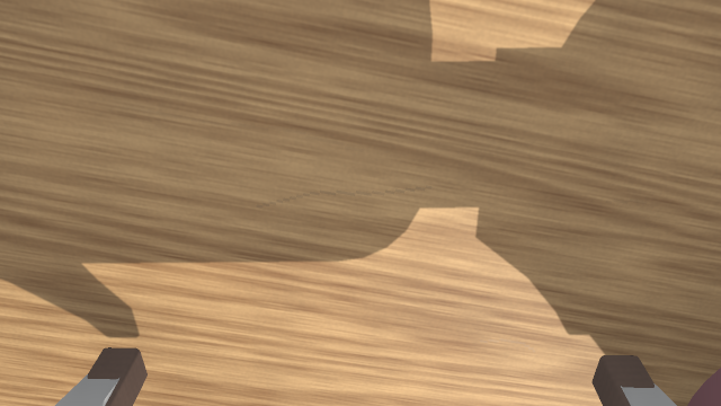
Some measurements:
I need to point straight at the spot at (188, 71). How much left/right, how much up/down? Roughly is fine. Don't use digits. -> Left three centimetres / up six centimetres
In the wrist view, how should the gripper be shifted to sit in line with the spot at (150, 159)? Roughly is fine. Don't use digits. -> Left four centimetres / up five centimetres
Straight-line distance, gripper fingertips to the spot at (157, 100)? Roughly is fine. Don't use digits. -> Seven centimetres
In this picture, how far from the camera is the spot at (188, 71)? Roughly is fine. Don't use digits. -> Nine centimetres
